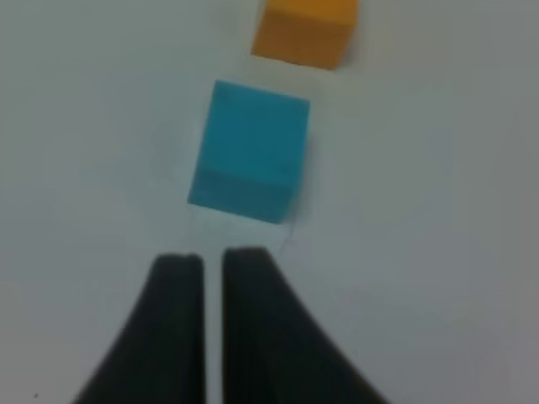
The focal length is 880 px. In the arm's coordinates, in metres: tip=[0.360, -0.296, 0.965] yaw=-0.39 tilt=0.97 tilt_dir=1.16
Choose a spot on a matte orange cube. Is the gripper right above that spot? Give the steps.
Matte orange cube: pixel (307, 3)
Going straight down, the gripper lands: below the picture
Gap right in the picture ≈ 0.063 m
Gap up in the picture ≈ 0.197 m
Picture right, in the arm's axes = (cos(yaw), sin(yaw)) = (cos(-0.39), sin(-0.39)) = (0.925, -0.380)
Picture up, in the arm's axes = (-sin(yaw), cos(yaw)) = (0.380, 0.925)
Move = gap right · picture right + gap up · picture up = 0.063 · (0.925, -0.380) + 0.197 · (0.380, 0.925) = (0.133, 0.158) m
Goal = tip + move = (0.360, -0.296) + (0.133, 0.158) = (0.493, -0.138) m
Distance to move = √(0.133² + 0.158²) = 0.207 m
Lined up (within 0.02 m)? 0.207 ≥ 0.02, so no
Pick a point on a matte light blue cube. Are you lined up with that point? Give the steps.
Matte light blue cube: pixel (249, 148)
Going straight down, the gripper lands: below the picture
Gap right in the picture ≈ 0.034 m
Gap up in the picture ≈ 0.127 m
Picture right, in the arm's axes = (cos(yaw), sin(yaw)) = (cos(-0.39), sin(-0.39)) = (0.925, -0.380)
Picture up, in the arm's axes = (-sin(yaw), cos(yaw)) = (0.380, 0.925)
Move = gap right · picture right + gap up · picture up = 0.034 · (0.925, -0.380) + 0.127 · (0.380, 0.925) = (0.080, 0.105) m
Goal = tip + move = (0.360, -0.296) + (0.080, 0.105) = (0.440, -0.191) m
Distance to move = √(0.080² + 0.105²) = 0.132 m
Lined up (within 0.02 m)? 0.132 ≥ 0.02, so no
